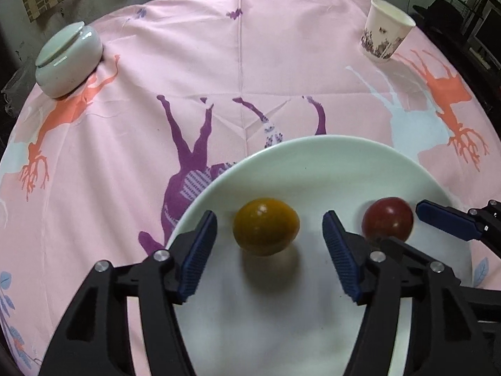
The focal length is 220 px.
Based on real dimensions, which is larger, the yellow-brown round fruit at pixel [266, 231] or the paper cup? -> paper cup
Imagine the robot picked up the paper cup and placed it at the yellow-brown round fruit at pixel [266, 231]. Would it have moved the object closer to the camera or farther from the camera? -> closer
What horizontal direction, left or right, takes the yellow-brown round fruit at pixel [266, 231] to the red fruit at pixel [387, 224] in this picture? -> right
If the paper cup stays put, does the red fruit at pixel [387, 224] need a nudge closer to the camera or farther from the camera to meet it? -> farther
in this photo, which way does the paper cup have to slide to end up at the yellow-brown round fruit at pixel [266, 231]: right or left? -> left
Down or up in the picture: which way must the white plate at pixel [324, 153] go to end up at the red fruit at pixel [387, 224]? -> down
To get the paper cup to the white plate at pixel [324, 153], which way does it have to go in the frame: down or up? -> down
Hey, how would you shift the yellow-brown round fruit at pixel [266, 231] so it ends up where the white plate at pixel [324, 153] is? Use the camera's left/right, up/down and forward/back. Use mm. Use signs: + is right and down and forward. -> +44, -46, +41
